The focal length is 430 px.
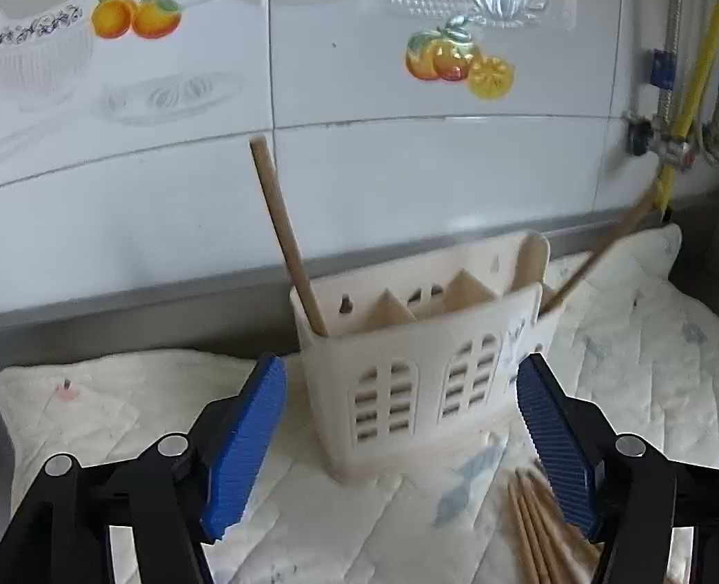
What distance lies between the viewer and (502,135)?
1.084 ft

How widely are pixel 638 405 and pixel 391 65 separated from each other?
1.182 ft

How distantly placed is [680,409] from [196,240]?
0.449 m

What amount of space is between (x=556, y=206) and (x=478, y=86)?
0.160 m

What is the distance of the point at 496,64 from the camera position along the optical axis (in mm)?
293

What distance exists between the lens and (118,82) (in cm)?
22.6

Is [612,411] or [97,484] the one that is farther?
[612,411]

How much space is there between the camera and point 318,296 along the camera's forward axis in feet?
0.866

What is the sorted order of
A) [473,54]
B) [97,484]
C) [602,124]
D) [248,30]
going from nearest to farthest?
[97,484] → [248,30] → [473,54] → [602,124]

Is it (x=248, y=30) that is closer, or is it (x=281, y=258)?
(x=248, y=30)

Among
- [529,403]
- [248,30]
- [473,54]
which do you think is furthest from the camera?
[473,54]

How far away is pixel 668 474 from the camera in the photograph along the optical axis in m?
0.059

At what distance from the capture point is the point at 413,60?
0.276 meters

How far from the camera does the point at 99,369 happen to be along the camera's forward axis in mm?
296

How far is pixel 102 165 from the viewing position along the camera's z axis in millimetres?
252

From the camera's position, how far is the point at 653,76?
31.4 centimetres

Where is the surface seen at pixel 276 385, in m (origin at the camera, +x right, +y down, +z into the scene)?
(-0.022, 0.025, 0.112)

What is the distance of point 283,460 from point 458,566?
0.151m

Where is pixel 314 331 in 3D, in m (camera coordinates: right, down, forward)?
(-0.023, 0.021, 0.217)

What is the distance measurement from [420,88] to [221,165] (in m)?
0.157

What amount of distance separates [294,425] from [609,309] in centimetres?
36.4

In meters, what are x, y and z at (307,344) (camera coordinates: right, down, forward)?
(-0.028, 0.028, 0.225)

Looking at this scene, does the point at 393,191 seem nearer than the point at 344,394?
No
